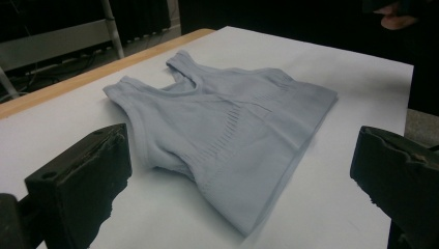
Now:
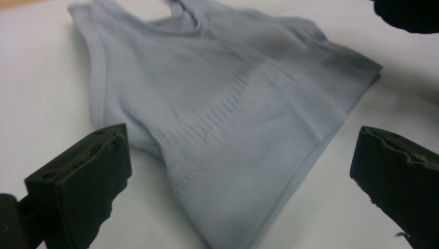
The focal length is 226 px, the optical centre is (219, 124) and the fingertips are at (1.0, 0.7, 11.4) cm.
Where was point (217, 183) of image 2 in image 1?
[229, 183]
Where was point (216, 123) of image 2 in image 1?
[222, 147]
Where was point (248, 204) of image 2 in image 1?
[252, 194]
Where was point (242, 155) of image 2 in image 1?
[243, 164]
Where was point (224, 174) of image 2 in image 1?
[232, 177]
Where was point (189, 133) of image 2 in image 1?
[205, 155]
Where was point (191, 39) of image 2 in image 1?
[194, 96]
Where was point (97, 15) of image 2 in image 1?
[127, 90]
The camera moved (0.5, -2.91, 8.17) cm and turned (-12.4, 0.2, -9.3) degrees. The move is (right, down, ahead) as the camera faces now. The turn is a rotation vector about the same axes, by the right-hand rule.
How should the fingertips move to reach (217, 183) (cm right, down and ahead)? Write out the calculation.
Match in image 1: (229, 183)
Lens distortion: small
Without the rotation = (229, 183) rotated by (12.4, -0.2, 9.3) degrees = (222, 134)
Disparity in y = 134 - 183 = -49 px
Pixels from centre = 134 - 124 = 10 px
Depth = (focal length · move down - pixels from centre · move ahead) / disparity = (226 · (-2.91) - 10 · 8.17) / (-49) = (-657.66 - 81.7) / (-49) = -739.36 / (-49) = 15.1 cm
Right of the camera = (x - centre x) · depth / focal length = (217 - 219) · 15.1 / 226 = -0.1 cm
Down from the camera = (y - centre y) · depth / focal length = (183 - 124) · 15.1 / 226 = 3.9 cm
Offset = (right, down, depth) - fingertips = (-0.1, 3.9, 15.1) - (1.0, 0.7, 11.4) = (-1.1, 3.2, 3.7) cm
Between the fingers? no
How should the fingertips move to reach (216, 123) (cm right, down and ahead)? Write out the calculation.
Match in image 1: (222, 147)
Lens distortion: small
Without the rotation = (222, 147) rotated by (12.4, -0.2, 9.3) degrees = (221, 98)
Disparity in y = 98 - 123 = -25 px
Pixels from centre = 98 - 124 = -26 px
Depth = (focal length · move down - pixels from centre · move ahead) / disparity = (226 · (-2.91) - (-26) · 8.17) / (-25) = (-657.66 - (-212.42)) / (-25) = -445.24 / (-25) = 17.8 cm
Right of the camera = (x - centre x) · depth / focal length = (216 - 219) · 17.8 / 226 = -0.2 cm
Down from the camera = (y - centre y) · depth / focal length = (123 - 124) · 17.8 / 226 = -0.1 cm
Offset = (right, down, depth) - fingertips = (-0.2, -0.1, 17.8) - (1.0, 0.7, 11.4) = (-1.2, -0.8, 6.4) cm
Between the fingers? no
